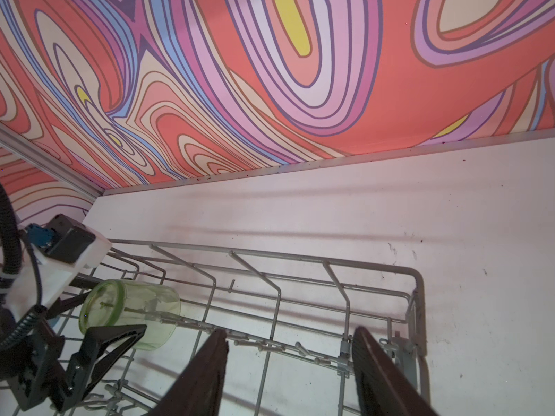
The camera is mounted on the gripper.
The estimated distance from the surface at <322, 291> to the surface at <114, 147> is 58.7cm.
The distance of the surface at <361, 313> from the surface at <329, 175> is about 22.6cm.
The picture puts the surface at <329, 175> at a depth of 42.7cm.
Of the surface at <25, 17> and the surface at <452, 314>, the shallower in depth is the surface at <452, 314>.
